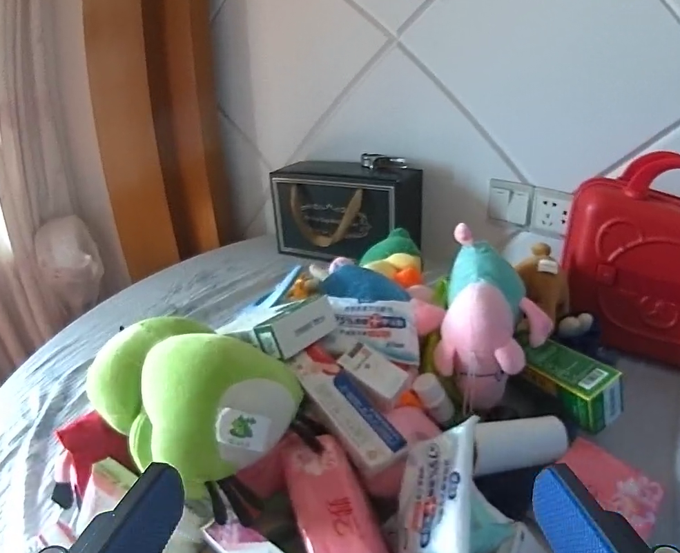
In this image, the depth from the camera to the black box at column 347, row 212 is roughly 74.9 cm.
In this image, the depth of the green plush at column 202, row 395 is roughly 26.4 cm.
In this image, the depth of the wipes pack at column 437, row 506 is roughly 25.4 cm.
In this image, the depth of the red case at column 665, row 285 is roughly 44.3 cm.
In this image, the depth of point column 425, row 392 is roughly 38.4 cm.
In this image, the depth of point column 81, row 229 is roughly 137.5 cm.
